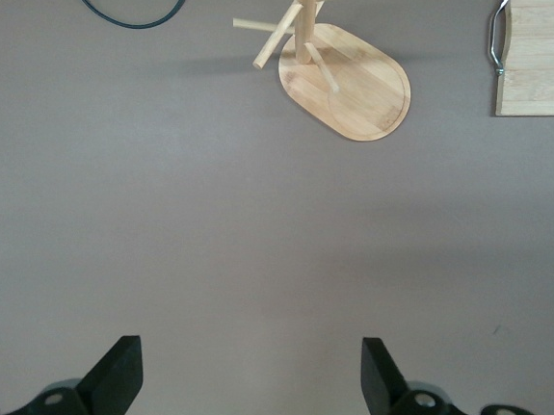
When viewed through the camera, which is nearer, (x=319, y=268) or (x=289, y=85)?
(x=289, y=85)

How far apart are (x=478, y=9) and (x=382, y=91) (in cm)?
18.8

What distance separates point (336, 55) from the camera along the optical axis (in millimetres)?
589

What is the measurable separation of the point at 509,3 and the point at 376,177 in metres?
0.321

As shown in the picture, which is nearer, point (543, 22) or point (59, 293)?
point (543, 22)

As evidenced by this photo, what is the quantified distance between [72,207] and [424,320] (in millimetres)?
644

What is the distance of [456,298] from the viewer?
63.4 cm

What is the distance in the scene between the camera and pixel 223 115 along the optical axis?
617 mm

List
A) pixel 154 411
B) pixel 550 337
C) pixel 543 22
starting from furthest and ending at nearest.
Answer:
pixel 154 411, pixel 550 337, pixel 543 22

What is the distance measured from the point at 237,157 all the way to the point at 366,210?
0.762 feet

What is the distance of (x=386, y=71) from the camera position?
58.8cm

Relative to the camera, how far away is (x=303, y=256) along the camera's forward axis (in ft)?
2.095

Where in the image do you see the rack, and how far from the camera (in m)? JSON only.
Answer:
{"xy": [344, 78], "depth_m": 0.592}

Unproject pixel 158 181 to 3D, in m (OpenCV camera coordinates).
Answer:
(-0.202, -0.044, 0.635)

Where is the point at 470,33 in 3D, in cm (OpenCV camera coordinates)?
(30.0, -27.0, 58.3)

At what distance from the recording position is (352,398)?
2.187 feet

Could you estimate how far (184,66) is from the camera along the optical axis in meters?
0.611

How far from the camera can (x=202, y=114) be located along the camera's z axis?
2.029 ft
